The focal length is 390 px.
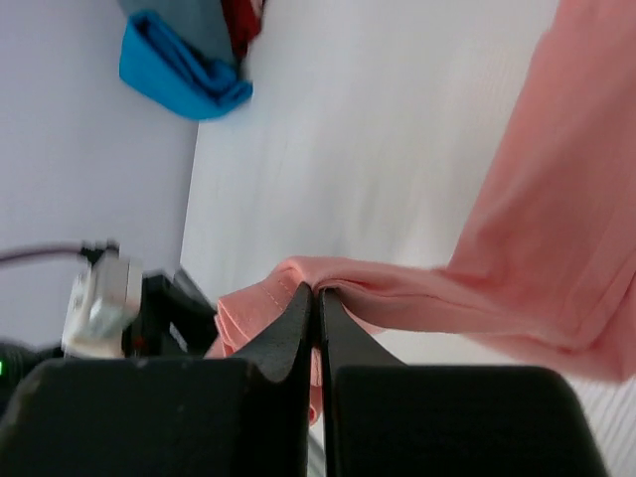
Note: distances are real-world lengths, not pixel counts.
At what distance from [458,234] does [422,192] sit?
54 millimetres

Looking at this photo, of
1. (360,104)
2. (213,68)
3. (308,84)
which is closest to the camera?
(360,104)

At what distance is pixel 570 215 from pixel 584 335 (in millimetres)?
76

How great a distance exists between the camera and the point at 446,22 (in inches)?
13.18

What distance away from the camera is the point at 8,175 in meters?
0.601

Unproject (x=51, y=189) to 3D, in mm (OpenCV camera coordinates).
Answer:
(-455, -81, 643)

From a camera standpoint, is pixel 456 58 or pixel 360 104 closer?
pixel 456 58

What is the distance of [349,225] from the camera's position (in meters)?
0.437

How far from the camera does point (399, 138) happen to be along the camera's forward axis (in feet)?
1.236

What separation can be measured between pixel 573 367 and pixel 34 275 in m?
0.791

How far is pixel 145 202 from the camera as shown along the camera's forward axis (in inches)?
29.53

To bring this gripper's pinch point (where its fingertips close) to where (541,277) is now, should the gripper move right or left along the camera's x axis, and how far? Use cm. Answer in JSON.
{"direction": "right", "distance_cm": 14.6}

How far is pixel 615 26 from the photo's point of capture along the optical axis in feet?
0.745

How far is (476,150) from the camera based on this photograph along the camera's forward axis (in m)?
0.316

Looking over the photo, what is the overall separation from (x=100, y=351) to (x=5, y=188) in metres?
0.497

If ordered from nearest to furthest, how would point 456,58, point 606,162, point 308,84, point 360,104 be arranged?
point 606,162 < point 456,58 < point 360,104 < point 308,84

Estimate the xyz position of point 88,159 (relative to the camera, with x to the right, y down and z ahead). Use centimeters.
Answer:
(-40.3, -13.5, 66.4)

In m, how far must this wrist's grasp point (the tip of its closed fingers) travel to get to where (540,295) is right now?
0.180

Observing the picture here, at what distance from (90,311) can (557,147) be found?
319mm

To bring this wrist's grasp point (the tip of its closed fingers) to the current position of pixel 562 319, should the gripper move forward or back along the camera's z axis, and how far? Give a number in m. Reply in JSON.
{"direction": "forward", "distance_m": 0.096}

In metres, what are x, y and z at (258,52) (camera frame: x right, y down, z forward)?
(-0.096, -0.277, 0.579)

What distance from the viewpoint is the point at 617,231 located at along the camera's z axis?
227 mm

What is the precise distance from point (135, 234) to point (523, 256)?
706 millimetres

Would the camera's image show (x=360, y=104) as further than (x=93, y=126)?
No

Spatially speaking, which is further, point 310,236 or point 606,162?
point 310,236

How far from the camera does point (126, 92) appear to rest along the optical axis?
2.181 ft

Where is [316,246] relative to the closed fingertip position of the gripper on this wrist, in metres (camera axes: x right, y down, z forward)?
(-0.006, -0.006, 0.334)
